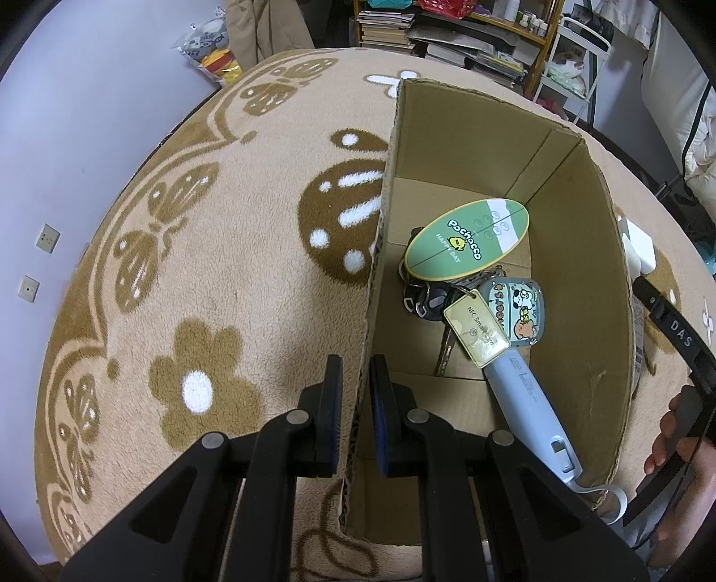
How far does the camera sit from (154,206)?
0.852 ft

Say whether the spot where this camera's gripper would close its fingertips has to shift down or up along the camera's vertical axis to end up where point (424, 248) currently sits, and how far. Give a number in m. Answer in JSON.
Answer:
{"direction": "up", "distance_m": 0.067}

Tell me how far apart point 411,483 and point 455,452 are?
0.470ft

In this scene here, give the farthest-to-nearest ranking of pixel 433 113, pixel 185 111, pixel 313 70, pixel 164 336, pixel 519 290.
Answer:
1. pixel 185 111
2. pixel 313 70
3. pixel 164 336
4. pixel 519 290
5. pixel 433 113

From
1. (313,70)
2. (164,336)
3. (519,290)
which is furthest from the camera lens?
(313,70)

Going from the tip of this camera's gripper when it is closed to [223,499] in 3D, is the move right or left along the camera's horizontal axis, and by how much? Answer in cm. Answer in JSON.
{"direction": "left", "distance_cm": 3.4}

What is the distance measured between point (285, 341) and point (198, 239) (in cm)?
13.5

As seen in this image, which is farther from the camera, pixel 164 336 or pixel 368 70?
pixel 368 70

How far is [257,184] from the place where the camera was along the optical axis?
0.245m

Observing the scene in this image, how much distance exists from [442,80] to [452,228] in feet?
0.924

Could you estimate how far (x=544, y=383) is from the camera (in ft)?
0.536

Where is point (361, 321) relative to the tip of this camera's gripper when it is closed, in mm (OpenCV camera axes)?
(5, -14, 71)

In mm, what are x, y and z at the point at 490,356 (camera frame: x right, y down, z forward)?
(93, 43, 170)

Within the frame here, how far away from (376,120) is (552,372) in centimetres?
29.6

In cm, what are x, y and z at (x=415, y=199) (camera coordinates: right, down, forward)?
(5.3, -8.1, 22.7)

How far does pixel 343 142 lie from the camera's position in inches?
10.02

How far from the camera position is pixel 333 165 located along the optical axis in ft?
0.804

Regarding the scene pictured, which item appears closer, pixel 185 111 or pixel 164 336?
pixel 164 336

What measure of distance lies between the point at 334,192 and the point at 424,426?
0.691 feet

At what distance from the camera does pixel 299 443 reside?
72 mm

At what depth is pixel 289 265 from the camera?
0.217 metres

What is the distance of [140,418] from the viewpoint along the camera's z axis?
0.181 meters

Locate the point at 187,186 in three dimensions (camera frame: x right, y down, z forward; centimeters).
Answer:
(-19.3, -12.3, 26.1)

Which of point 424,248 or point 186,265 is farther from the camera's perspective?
point 186,265

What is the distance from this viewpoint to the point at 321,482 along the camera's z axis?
17.1cm

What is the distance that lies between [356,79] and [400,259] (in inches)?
11.31

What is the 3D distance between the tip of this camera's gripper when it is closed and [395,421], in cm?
5.6
